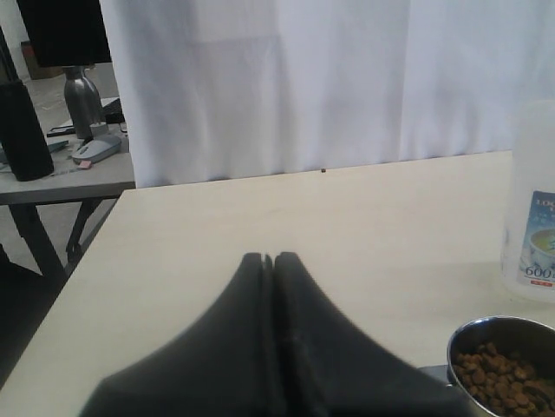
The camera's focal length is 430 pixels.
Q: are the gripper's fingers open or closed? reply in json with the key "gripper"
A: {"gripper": "closed"}
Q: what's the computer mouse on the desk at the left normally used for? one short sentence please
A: it's used to move the pointer and click on things on a computer.
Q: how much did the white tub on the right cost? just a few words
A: can't tell from the photo
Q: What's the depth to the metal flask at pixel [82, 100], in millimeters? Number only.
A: 979
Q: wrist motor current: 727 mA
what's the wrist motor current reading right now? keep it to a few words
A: 727 mA
